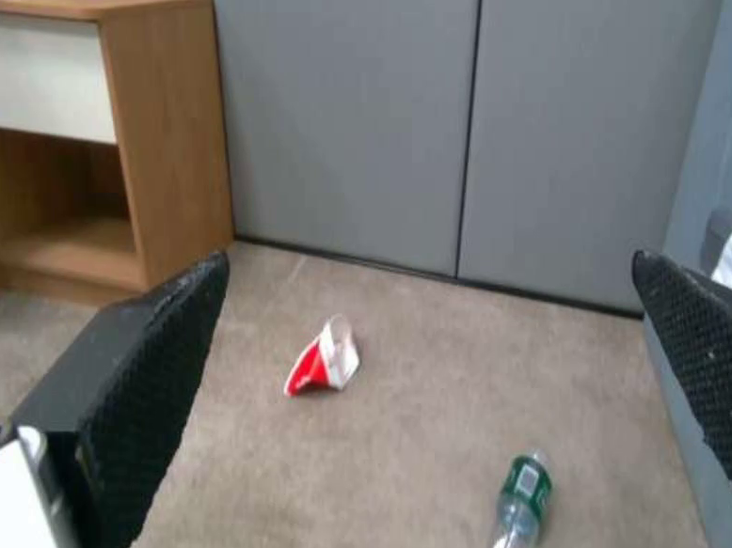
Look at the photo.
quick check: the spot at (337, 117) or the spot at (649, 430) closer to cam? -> spot at (649, 430)
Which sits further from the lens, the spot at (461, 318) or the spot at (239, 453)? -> spot at (461, 318)
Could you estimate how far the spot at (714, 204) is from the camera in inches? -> 25.9
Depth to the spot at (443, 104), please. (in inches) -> 36.1
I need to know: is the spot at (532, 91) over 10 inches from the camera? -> Yes
